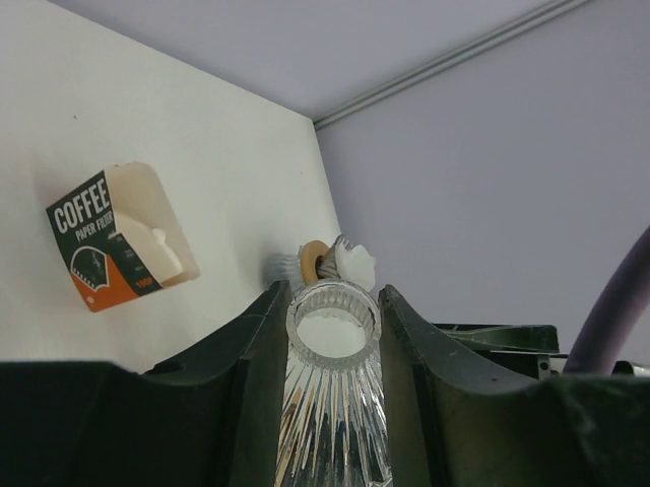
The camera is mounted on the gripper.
**Which has more distance from the camera: the surface at (412, 278) or the surface at (203, 142)?**
The surface at (412, 278)

**Which has more distance from the camera: the surface at (541, 207) or the surface at (373, 306)?**
The surface at (541, 207)

**Which has more distance from the camera: the surface at (193, 165) or the surface at (398, 188)?**
The surface at (398, 188)

**Measure the straight-line distance from the surface at (135, 92) to the surface at (541, 207). A rough figure will do.**
~33 inches

**What's the camera depth reading for the surface at (135, 92)? A rough figure will do.**
~24 inches

**Taking depth into account, what's the distance between the surface at (203, 142) and the surface at (373, 306)? A rough figure will do.**
~25 inches

**distance the surface at (412, 278) and the surface at (193, 165)
A rough figure will do.**
~25 inches

